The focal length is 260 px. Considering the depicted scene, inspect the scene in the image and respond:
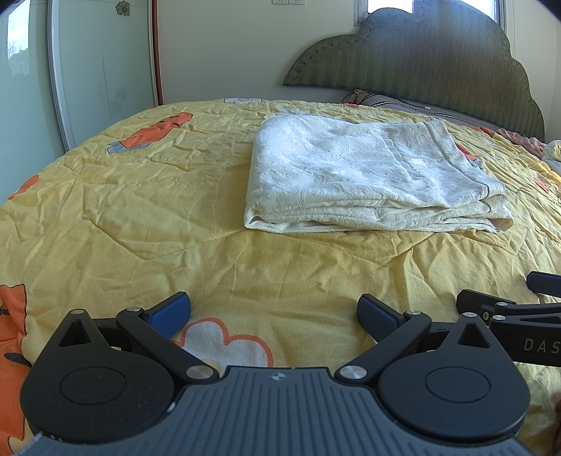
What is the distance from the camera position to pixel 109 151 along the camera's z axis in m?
0.339

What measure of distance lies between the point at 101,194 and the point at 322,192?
0.230 meters

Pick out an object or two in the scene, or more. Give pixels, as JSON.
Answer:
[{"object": "cream pants", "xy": [371, 175]}]

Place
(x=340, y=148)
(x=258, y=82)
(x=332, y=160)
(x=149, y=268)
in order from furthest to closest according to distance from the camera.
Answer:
(x=258, y=82) > (x=340, y=148) > (x=332, y=160) > (x=149, y=268)

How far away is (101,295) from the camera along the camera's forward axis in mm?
140

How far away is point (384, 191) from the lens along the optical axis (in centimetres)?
17.8

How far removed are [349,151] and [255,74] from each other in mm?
1252

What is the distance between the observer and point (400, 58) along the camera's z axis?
1.072 metres

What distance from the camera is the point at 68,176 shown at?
0.900 ft

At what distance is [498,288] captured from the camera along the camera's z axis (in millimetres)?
149

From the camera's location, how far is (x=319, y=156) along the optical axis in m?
0.259

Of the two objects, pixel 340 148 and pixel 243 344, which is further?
pixel 340 148

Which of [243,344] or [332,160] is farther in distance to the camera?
[332,160]

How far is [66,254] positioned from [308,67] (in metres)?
1.392

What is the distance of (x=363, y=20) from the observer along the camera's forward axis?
39.04 inches

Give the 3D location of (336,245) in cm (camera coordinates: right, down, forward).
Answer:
(4.2, 0.7, 18.5)

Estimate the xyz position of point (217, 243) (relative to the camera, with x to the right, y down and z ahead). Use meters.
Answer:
(-0.043, 0.006, 0.185)

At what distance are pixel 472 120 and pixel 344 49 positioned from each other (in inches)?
35.37
